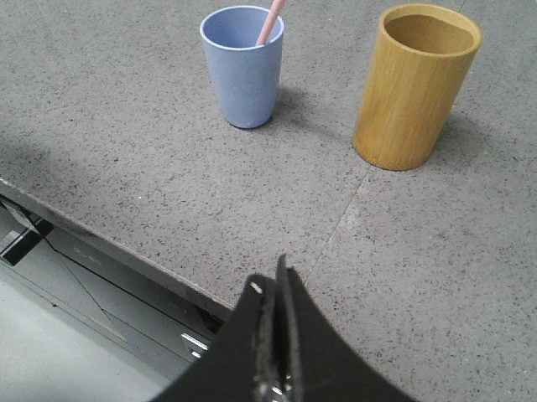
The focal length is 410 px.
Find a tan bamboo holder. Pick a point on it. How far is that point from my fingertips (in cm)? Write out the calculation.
Where the fingertips would meet: pixel (276, 304), depth ≈ 11.7 cm
Tan bamboo holder: pixel (428, 43), depth ≈ 38.0 cm
Forward = object depth - fingertip depth = 38.0 - 11.7 = 26.3 cm
Right of the fingertips ≈ 14.5 cm
Down from the fingertips ≈ -16.6 cm
Distance = √(forward² + right² + down²) = √(26.3² + 14.5² + (-16.6)²) = 34.3 cm
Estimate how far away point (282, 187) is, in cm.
40.3
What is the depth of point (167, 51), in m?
0.553
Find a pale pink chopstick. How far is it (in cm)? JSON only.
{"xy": [263, 38], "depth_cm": 36.1}
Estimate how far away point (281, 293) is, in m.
0.098
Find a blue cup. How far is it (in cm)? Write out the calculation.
Location: (243, 67)
Edge pixels: (208, 67), (279, 67)
Span in the image = 279 - 208 = 71 px
Real span ≈ 6.9 cm
Distance = focal length × real span / span in the image = 410 × 6.9 / 71 = 39.8 cm
